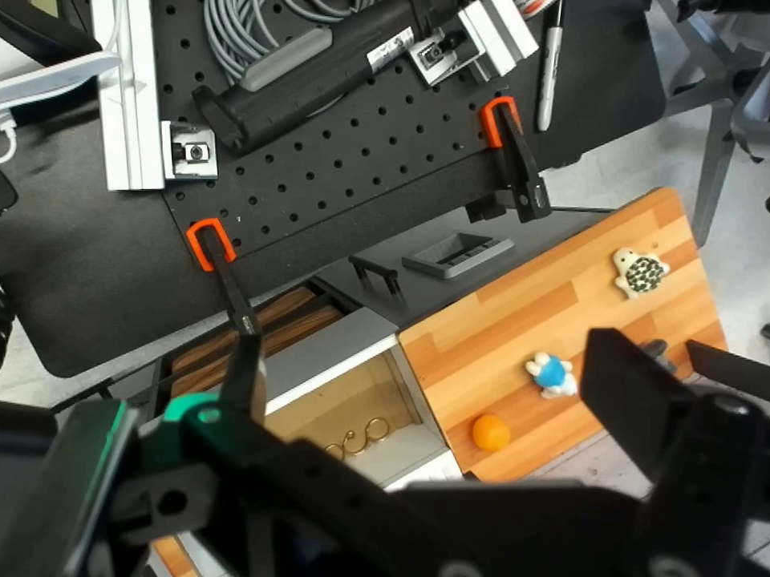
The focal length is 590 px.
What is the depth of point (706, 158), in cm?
124.9
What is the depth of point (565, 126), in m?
0.53
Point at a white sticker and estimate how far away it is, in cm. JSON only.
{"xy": [397, 45], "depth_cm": 45.1}
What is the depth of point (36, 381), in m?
1.16
